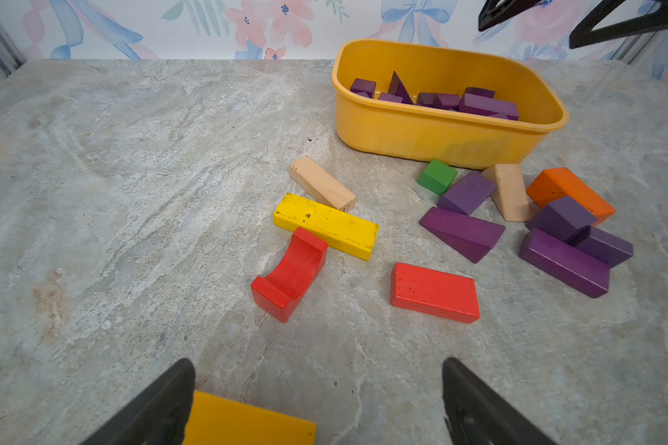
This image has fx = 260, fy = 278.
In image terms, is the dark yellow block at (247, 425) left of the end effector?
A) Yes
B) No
A
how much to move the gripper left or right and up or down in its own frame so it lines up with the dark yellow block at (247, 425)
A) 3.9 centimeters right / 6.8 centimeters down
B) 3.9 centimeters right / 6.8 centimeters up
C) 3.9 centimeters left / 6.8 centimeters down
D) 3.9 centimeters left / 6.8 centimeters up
C
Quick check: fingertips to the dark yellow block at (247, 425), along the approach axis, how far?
1.6 centimeters
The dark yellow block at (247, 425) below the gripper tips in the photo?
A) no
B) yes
B
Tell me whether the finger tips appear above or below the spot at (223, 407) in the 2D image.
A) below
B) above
B
